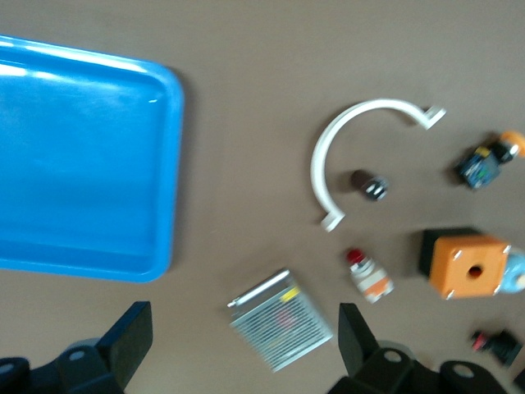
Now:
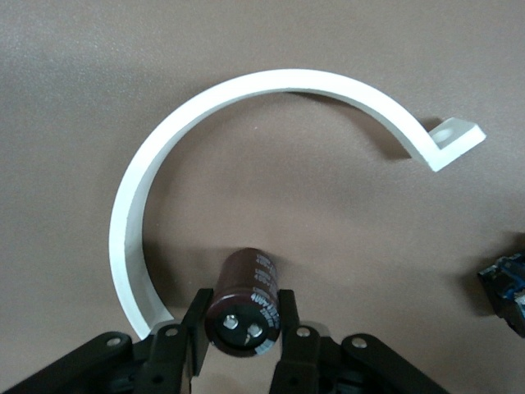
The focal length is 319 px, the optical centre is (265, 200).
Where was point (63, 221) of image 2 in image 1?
[285, 170]
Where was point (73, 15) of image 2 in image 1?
[290, 92]
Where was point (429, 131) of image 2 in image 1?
[424, 113]
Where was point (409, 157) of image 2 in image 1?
[417, 124]
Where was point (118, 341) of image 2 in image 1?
on the gripper
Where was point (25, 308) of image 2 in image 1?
[270, 210]
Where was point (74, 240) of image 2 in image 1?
[289, 178]
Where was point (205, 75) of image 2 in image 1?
[338, 106]
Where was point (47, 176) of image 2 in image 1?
[280, 153]
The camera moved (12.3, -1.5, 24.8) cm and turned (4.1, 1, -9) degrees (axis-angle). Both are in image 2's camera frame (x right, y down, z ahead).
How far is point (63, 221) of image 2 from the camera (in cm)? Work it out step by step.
Same point in image 1: (285, 170)
Lens distortion: small
With the camera's turn undone = (285, 170) rotated by (-4.1, -1, 9) degrees = (282, 196)
Shift in x = 282 − 63 = 219 px
Pixels from centre = 282 − 265 = 17 px
Depth = (focal length × move right − pixels from centre × move ahead) ÷ shift = (319 × 12.3 − 17 × 24.8) ÷ 219 = (3923.7 − 421.6) ÷ 219 = 3502.1 ÷ 219 = 16.0 cm
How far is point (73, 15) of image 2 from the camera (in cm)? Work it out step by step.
Same point in image 1: (290, 92)
Lens distortion: small
With the camera's turn undone = (290, 92) rotated by (-4.1, -1, 9) degrees = (298, 122)
Shift in x = 298 − 73 = 225 px
Pixels from centre = 298 − 265 = 33 px
Depth = (focal length × move right − pixels from centre × move ahead) ÷ shift = (319 × 12.3 − 33 × 24.8) ÷ 225 = (3923.7 − 818.4) ÷ 225 = 3105.3 ÷ 225 = 13.8 cm
